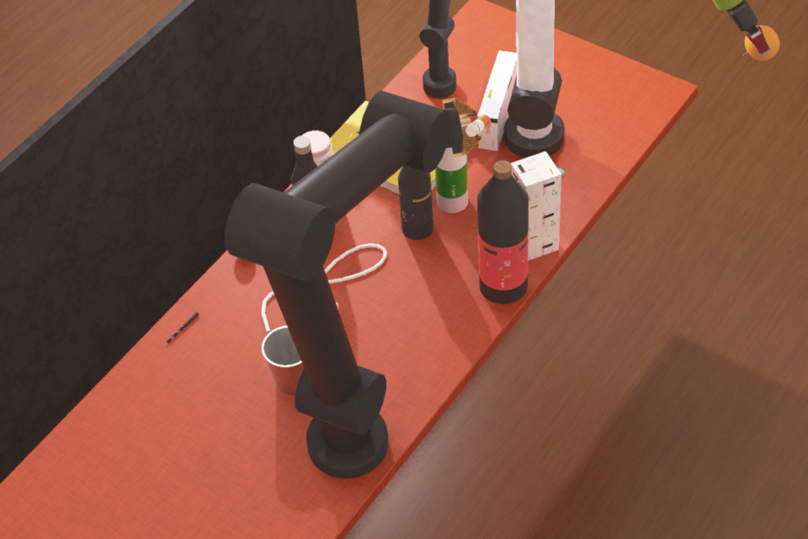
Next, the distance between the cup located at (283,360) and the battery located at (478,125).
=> About 0.53 m apart.
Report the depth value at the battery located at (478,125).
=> It's 2.76 m away.
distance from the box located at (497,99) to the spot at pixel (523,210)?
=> About 0.44 m apart.
